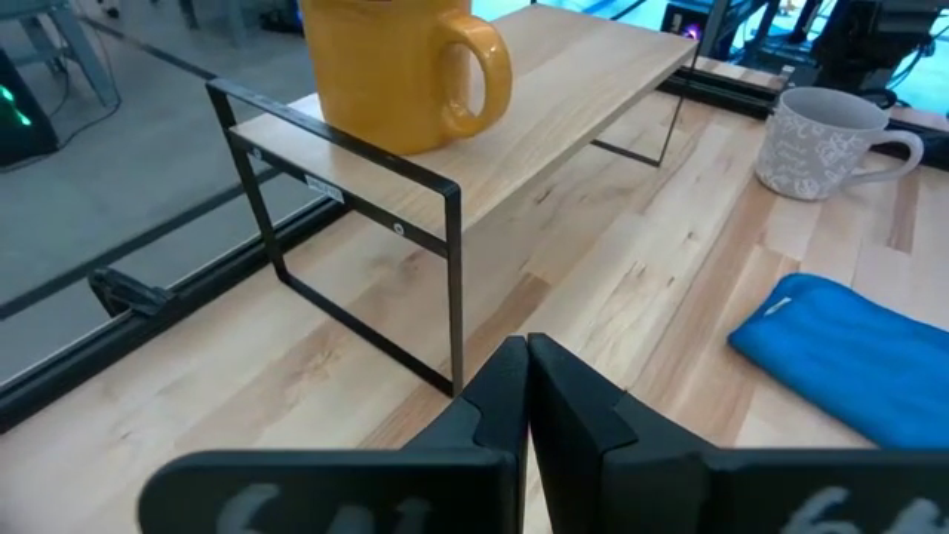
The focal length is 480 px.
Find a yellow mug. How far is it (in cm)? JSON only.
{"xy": [390, 64], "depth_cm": 26.3}
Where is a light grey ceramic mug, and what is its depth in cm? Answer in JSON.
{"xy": [802, 168], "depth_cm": 51.4}
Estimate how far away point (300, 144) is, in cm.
31.5
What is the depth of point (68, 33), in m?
2.353
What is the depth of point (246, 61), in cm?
290.3
